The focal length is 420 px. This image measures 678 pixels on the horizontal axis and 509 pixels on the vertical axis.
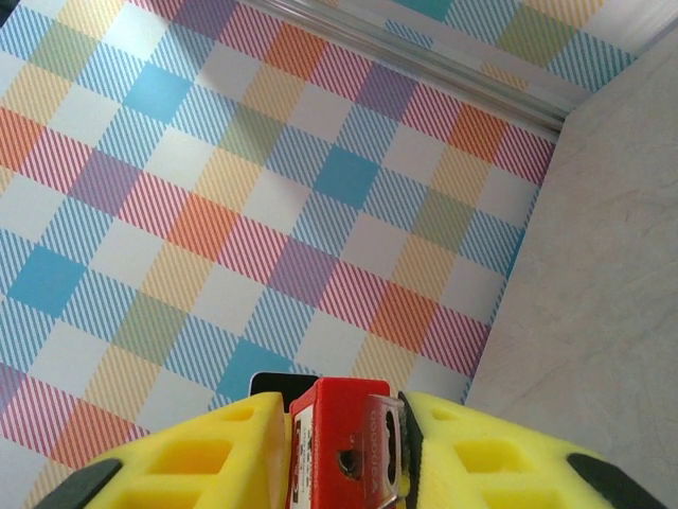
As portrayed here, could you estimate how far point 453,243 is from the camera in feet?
2.253

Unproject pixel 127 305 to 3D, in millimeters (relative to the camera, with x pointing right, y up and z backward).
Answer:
(-315, -76, -633)

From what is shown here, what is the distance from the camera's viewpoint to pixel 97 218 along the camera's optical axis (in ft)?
2.144

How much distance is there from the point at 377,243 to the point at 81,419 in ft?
1.689

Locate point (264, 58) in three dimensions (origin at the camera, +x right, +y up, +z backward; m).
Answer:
(-0.122, 0.344, -0.723)

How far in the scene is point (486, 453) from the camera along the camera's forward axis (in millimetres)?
71

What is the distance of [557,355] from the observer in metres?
0.432

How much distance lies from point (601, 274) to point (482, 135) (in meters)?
0.382

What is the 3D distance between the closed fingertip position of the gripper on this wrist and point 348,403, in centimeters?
1.6

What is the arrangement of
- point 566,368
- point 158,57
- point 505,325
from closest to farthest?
point 566,368, point 505,325, point 158,57

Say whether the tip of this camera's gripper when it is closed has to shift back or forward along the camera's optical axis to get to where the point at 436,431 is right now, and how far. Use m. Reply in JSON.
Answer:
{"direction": "back", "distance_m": 0.022}

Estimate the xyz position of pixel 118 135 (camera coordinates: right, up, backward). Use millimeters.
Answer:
(-356, 199, -681)

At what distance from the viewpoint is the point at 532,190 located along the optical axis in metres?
0.714

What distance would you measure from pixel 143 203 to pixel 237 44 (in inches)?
12.72

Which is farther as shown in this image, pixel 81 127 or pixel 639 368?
pixel 81 127

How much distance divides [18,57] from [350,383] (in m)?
0.869

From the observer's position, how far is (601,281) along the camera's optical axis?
1.364ft

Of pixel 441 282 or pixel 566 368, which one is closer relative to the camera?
pixel 566 368

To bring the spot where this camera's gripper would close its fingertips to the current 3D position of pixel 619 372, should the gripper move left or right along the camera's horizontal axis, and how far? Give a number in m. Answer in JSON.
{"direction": "right", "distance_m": 0.235}

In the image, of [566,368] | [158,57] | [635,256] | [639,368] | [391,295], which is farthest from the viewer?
[158,57]

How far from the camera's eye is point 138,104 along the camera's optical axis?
0.693 m

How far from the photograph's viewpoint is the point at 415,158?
70.9 cm

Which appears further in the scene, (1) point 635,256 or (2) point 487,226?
(2) point 487,226

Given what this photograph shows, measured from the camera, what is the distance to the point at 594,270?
17.02 inches

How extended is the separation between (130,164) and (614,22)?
0.723m

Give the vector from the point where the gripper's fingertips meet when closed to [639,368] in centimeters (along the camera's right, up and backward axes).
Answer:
(23.9, -5.4, -23.2)

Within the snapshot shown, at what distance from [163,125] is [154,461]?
2.365 ft
